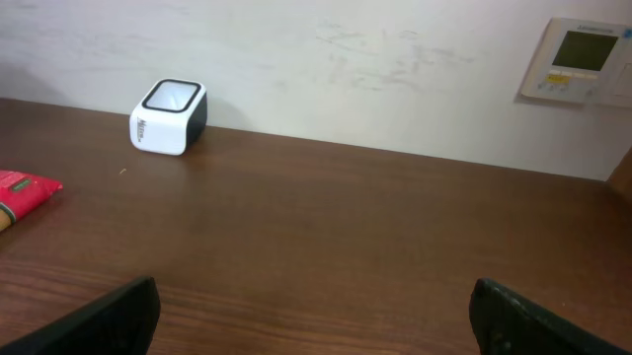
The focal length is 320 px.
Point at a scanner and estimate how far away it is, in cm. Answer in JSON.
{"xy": [169, 116], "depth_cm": 48.7}
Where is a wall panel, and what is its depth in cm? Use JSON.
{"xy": [583, 59], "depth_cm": 53.4}
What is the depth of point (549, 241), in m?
0.437
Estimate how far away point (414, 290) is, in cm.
32.6
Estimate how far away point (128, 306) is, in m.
0.080
